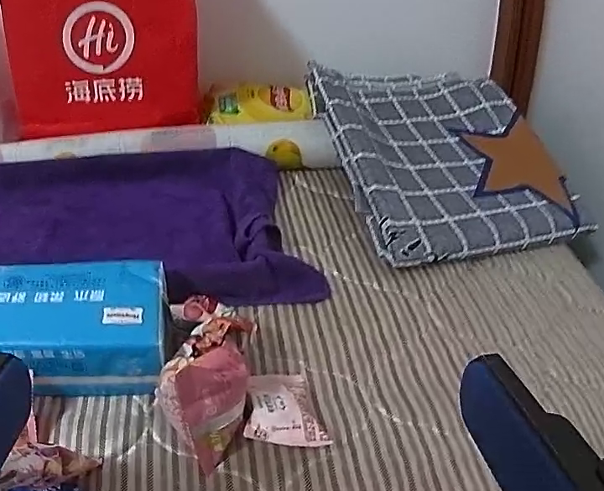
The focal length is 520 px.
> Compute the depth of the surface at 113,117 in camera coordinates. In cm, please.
57.3
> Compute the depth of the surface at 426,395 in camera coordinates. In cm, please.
35.4
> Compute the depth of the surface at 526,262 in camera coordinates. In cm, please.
49.1
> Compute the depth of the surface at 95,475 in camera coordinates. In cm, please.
28.0
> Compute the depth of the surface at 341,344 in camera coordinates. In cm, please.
39.3
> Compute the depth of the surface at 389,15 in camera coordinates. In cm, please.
68.4
